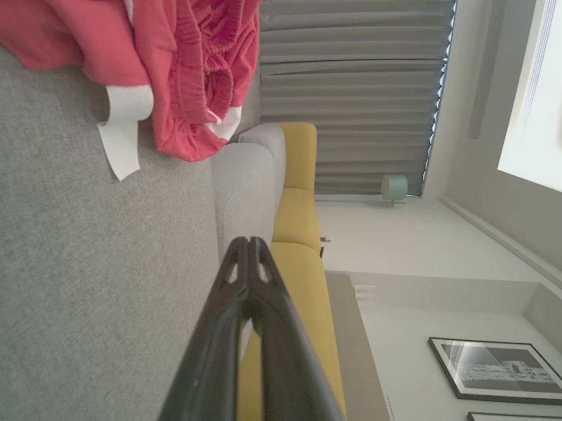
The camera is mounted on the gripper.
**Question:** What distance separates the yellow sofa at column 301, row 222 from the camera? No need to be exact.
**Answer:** 208 cm

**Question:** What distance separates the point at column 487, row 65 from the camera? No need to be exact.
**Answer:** 315 cm

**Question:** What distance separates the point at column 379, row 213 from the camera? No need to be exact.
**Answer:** 328 cm

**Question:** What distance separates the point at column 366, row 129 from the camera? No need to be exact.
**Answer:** 365 cm

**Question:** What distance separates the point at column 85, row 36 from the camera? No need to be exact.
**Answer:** 10 cm

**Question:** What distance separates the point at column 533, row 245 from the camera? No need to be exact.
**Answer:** 245 cm

